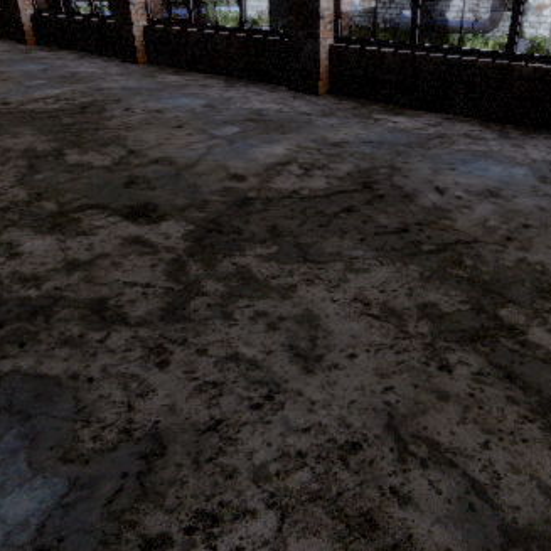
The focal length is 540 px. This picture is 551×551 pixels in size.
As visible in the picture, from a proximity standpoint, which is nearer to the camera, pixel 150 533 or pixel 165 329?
pixel 150 533

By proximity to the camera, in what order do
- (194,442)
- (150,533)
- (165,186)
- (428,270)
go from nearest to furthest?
1. (150,533)
2. (194,442)
3. (428,270)
4. (165,186)

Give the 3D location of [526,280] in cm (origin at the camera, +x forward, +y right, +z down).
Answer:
(307, 148, 2)

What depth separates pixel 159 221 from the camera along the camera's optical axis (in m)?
3.95

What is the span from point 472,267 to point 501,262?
21 centimetres

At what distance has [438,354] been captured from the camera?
99.4 inches

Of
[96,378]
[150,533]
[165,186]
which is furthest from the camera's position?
[165,186]

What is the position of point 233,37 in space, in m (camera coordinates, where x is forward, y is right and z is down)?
(8.72, -0.68, -3.93)

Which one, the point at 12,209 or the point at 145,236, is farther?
the point at 12,209

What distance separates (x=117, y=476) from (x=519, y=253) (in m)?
2.66

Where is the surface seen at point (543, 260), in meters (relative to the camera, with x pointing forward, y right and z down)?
(3.28, 1.70, -0.10)

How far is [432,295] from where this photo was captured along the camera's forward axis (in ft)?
9.74

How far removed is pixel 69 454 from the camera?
2124 mm

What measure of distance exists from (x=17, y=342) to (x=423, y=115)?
5516 mm

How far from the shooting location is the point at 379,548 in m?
1.72

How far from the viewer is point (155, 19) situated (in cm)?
1011

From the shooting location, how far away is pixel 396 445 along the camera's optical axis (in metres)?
2.07

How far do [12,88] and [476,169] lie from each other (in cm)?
710

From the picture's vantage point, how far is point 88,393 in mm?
2407

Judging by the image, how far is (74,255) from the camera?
11.6ft

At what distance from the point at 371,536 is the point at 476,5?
1075 inches

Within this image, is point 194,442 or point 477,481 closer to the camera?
point 477,481

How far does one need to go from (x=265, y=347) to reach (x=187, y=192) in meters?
2.18
